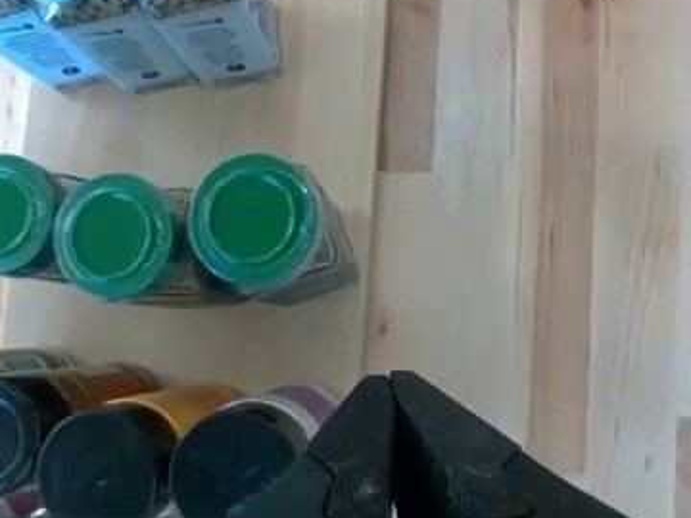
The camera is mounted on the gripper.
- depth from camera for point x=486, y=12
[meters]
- 0.361 meters.
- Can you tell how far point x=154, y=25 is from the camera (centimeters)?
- Roughly 26.4 centimeters.
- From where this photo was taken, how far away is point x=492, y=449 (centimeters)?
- That's 7.3 centimeters.
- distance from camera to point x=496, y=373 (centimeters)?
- Its depth is about 33.5 centimeters.
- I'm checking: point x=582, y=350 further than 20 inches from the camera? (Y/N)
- N
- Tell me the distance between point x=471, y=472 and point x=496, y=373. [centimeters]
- My estimate is 27.9 centimeters.
